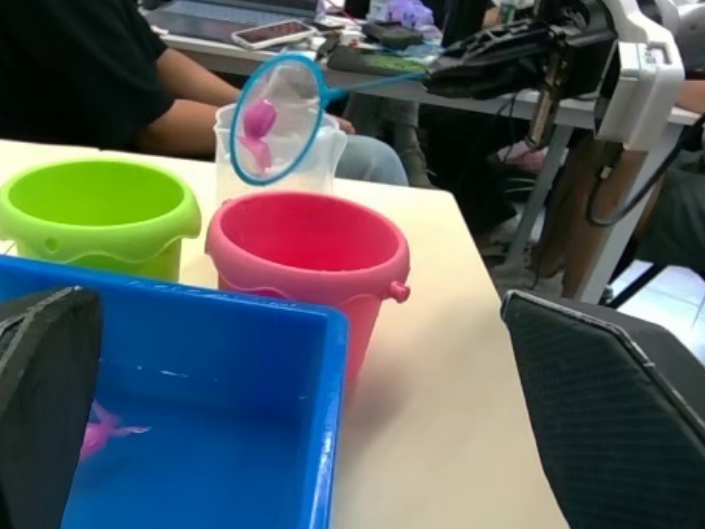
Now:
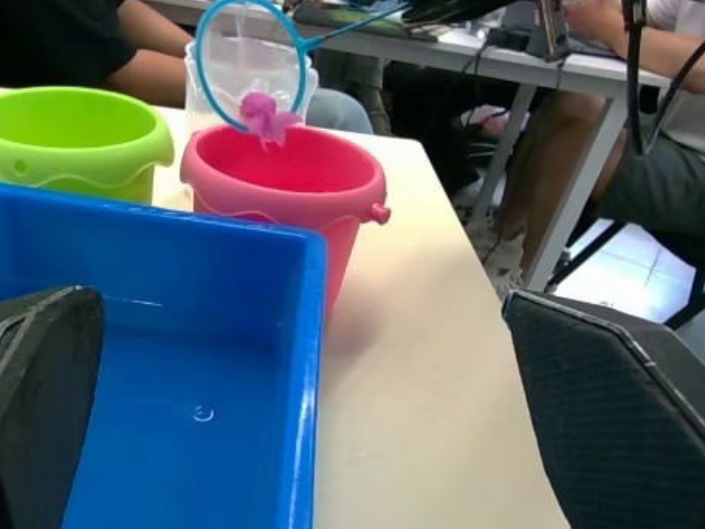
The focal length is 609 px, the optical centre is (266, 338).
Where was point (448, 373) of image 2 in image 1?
[473, 444]
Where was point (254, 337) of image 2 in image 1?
[276, 410]
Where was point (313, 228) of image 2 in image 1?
[334, 306]
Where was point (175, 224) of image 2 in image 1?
[199, 301]
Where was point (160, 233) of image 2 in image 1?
[184, 310]
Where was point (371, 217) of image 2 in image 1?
[390, 295]
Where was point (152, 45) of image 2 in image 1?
[189, 95]
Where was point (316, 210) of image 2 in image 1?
[337, 287]
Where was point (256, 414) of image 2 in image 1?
[275, 492]
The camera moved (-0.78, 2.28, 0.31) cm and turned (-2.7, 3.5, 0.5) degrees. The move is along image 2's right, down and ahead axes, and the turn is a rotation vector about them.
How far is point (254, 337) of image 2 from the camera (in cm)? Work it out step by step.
Same point in image 1: (276, 410)
Lens distortion: small
Corrected for the turn = (276, 410) rotated by (2.7, -3.5, -0.5) degrees = (239, 381)
Disparity in y = 381 − 337 = 44 px
Pixels from centre = 381 − 338 = 43 px
Depth = (focal length × move down − pixels from centre × move ahead) ÷ disparity = (609 × 2.28 − 43 × 0.31) ÷ 44 = (1388.52 − 13.33) ÷ 44 = 1375.19 ÷ 44 = 31.3 cm
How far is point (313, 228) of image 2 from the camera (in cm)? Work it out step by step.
Same point in image 1: (334, 306)
Lens distortion: small
Corrected for the turn = (334, 306) rotated by (2.7, -3.5, -0.5) degrees = (296, 277)
Disparity in y = 277 − 228 = 49 px
Pixels from centre = 277 − 338 = -61 px
Depth = (focal length × move down − pixels from centre × move ahead) ÷ disparity = (609 × 2.28 − (-61) × 0.31) ÷ 49 = (1388.52 − (-18.91)) ÷ 49 = 1407.43 ÷ 49 = 28.7 cm
